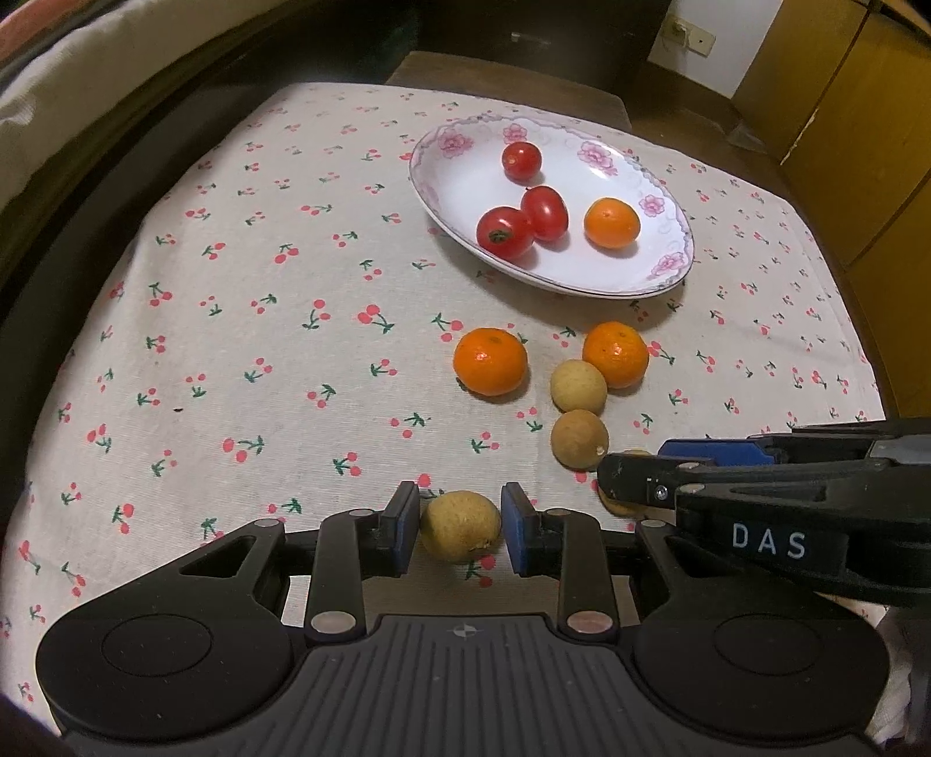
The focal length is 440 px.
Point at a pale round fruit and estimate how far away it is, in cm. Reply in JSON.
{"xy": [578, 386], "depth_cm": 19.3}
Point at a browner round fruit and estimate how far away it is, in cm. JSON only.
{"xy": [580, 439], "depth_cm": 18.0}
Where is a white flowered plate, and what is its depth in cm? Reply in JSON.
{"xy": [668, 273], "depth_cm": 22.6}
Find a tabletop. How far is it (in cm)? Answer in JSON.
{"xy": [232, 349], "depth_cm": 19.0}
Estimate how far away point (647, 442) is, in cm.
20.8
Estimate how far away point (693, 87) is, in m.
1.02
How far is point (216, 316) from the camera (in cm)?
19.6
